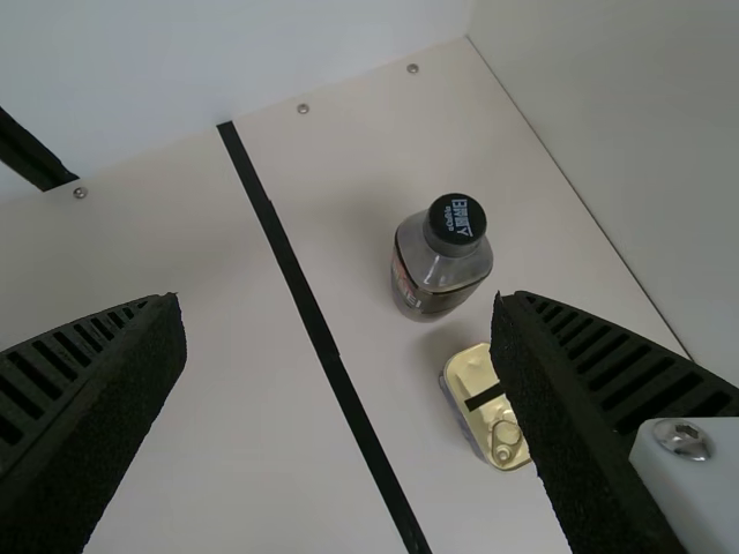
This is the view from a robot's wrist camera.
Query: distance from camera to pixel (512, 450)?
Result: 35.8 cm
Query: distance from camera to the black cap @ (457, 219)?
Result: 29.2 cm
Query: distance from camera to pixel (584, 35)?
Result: 39.2 cm
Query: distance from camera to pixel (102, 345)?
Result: 9.0 cm
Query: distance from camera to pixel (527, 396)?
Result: 9.3 cm
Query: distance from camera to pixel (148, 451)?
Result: 39.5 cm
